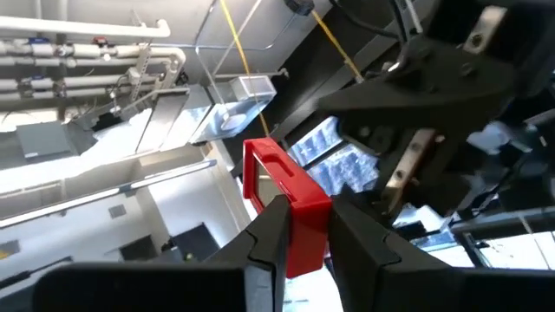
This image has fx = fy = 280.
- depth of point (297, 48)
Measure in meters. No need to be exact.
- 3.8 m
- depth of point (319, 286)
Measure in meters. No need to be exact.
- 3.9 m
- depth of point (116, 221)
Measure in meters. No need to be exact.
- 4.2 m
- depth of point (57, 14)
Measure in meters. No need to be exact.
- 1.8 m
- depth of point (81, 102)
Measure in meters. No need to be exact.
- 2.4 m
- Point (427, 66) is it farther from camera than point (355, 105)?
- yep
